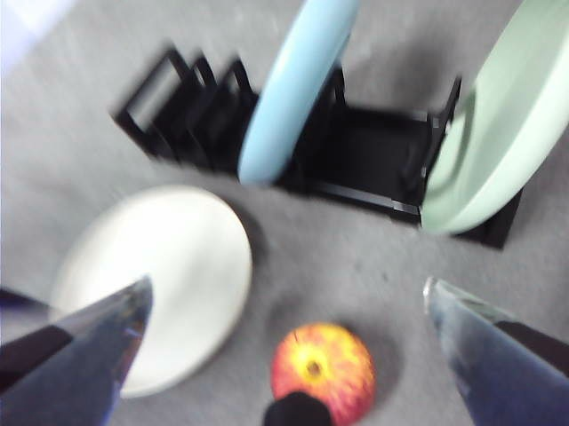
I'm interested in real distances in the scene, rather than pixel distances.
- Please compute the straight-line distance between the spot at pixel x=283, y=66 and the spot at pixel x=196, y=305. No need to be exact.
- roughly 23 cm
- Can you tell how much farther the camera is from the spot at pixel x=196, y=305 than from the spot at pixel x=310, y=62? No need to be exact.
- It's 12 cm deeper.
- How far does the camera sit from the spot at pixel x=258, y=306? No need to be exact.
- 36 cm, roughly.
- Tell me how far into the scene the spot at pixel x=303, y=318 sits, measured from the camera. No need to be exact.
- Its depth is about 34 cm.
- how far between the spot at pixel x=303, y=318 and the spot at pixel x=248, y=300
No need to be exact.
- Close to 6 cm.
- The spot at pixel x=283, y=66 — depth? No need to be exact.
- I'd say 25 cm.
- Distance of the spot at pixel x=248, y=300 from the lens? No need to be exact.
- 37 cm from the camera.
